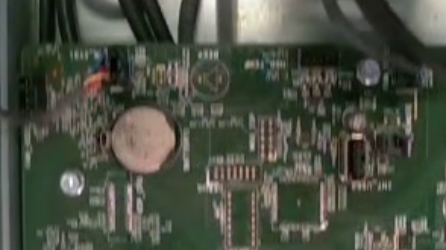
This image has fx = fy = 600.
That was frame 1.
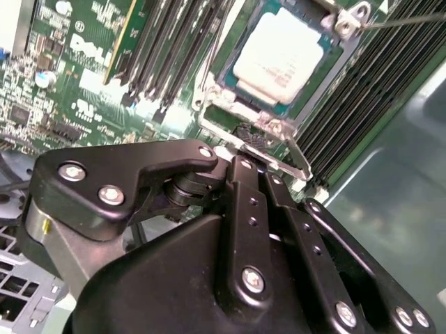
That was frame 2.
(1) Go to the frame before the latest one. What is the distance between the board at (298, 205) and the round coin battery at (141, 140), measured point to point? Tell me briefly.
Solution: Best guess: 53 millimeters.
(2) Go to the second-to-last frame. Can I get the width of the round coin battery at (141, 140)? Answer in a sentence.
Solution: I'd put it at 21 millimeters.
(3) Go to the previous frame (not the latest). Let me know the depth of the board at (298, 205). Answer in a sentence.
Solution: The depth is 194 millimeters.
